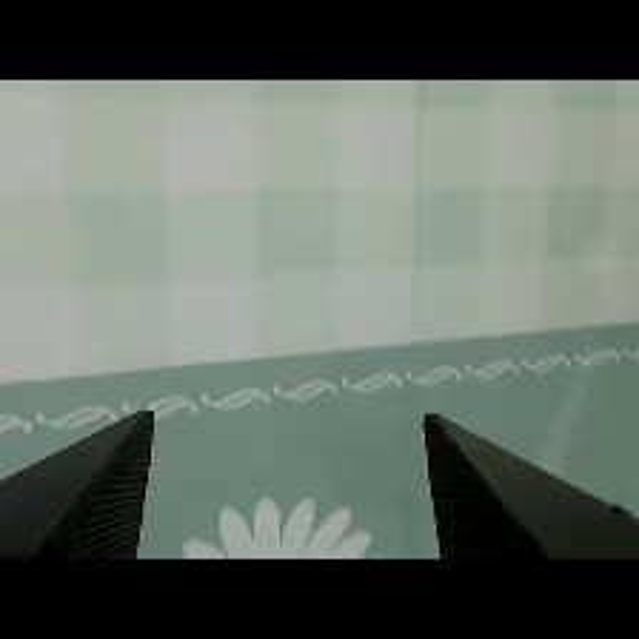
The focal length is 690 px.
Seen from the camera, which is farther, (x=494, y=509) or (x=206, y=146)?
(x=206, y=146)

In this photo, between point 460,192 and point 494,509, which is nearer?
point 494,509

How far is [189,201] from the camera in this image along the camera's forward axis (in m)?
0.295

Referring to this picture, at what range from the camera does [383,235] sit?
0.329 m

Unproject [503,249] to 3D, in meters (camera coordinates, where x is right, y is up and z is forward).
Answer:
(0.106, 0.042, 0.353)

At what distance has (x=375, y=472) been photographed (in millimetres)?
349

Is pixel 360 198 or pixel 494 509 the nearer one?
pixel 494 509

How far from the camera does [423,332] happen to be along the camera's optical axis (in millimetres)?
346

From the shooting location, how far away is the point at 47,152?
273 millimetres

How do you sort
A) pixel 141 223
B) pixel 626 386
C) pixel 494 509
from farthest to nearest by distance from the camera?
pixel 626 386 → pixel 141 223 → pixel 494 509

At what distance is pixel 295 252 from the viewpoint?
31.5cm

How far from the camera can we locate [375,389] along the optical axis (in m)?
0.341

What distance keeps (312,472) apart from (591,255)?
192 millimetres

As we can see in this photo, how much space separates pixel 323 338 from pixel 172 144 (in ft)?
0.367

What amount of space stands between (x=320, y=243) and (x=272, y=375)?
65 mm

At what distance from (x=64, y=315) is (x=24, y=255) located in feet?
0.094

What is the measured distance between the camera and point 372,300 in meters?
0.333

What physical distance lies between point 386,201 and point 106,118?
0.431 ft

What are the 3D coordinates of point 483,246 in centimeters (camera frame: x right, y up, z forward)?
(9.4, 4.3, 34.9)

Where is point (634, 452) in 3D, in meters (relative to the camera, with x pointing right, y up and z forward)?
(0.200, -0.072, 0.408)

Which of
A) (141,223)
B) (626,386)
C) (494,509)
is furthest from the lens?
(626,386)

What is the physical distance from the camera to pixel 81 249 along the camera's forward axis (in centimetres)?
28.3
